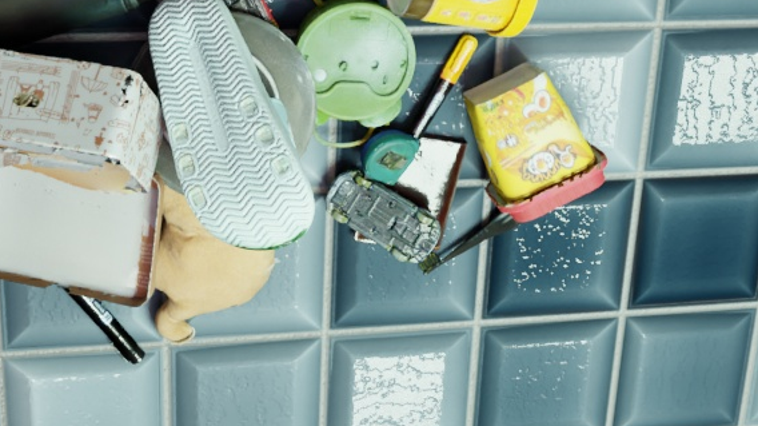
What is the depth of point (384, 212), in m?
1.203
